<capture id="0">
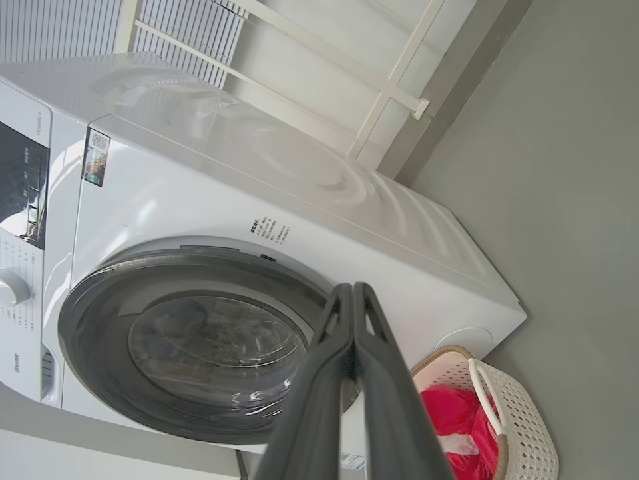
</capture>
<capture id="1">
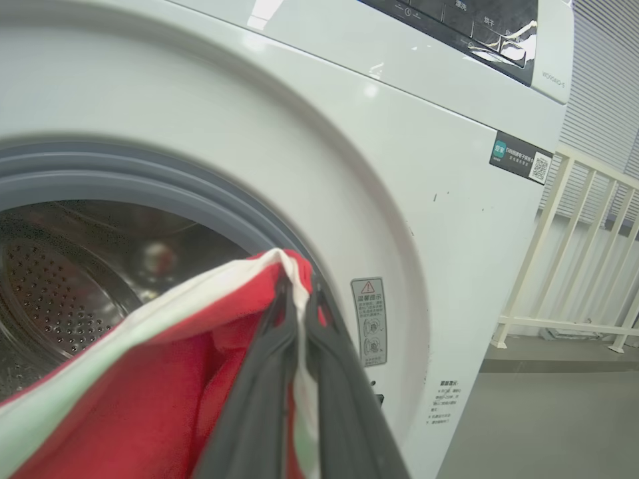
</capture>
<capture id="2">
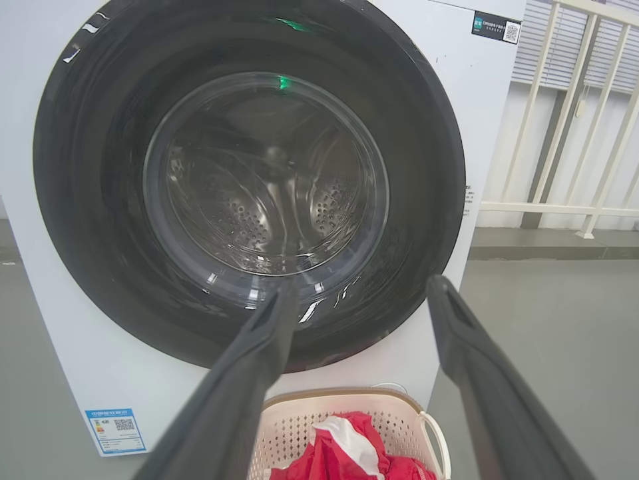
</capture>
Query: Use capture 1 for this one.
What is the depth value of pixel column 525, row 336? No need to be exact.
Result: 166 cm from the camera.
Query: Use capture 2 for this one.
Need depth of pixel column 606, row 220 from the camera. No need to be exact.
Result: About 147 cm.
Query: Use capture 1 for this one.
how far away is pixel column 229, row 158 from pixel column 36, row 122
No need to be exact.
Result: Somewhere around 9 cm.
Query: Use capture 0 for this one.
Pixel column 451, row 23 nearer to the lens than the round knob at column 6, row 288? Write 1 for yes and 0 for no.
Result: 0
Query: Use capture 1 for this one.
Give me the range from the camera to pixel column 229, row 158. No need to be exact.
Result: 17 cm from the camera.
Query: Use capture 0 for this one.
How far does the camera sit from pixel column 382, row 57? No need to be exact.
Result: The camera is 126 cm from pixel column 382, row 57.
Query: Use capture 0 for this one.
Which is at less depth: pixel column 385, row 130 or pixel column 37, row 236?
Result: Going with pixel column 37, row 236.
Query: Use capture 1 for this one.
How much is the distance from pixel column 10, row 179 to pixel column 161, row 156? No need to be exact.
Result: Estimated: 7 cm.
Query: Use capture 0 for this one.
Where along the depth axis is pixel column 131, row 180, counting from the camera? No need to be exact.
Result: Estimated at 41 cm.
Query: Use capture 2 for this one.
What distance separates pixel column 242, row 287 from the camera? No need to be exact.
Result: 49 cm.
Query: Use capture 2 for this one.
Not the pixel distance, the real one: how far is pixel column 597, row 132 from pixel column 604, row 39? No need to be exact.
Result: The distance is about 37 cm.
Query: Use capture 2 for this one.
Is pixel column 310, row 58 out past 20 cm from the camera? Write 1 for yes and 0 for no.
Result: 1
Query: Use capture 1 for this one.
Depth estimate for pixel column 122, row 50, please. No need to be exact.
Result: Looks like 14 cm.
